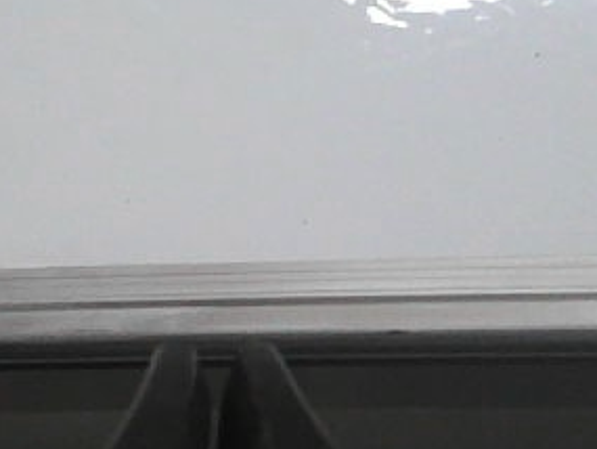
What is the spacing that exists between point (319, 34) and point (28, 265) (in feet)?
0.315

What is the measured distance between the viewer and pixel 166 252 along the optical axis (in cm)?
26.0

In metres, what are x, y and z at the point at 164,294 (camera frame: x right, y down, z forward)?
(-0.033, 0.017, 0.255)

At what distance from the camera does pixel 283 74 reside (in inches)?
10.52

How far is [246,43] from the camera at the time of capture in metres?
0.269

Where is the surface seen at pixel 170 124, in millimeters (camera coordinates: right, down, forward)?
(-33, -26, 266)

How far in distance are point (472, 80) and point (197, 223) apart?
7.8 cm

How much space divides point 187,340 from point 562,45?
11.9 centimetres

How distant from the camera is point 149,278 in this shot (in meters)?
0.257

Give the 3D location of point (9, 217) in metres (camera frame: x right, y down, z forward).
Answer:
(-0.075, -0.002, 0.263)

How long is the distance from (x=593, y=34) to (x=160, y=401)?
198 mm

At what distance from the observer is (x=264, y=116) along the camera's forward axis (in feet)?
0.871

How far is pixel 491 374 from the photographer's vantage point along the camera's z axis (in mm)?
255

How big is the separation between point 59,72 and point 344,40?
0.076m

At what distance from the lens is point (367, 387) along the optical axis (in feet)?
0.846

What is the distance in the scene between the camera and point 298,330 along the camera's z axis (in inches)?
9.76

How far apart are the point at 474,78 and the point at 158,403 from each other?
0.184 m

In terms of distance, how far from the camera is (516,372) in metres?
0.254
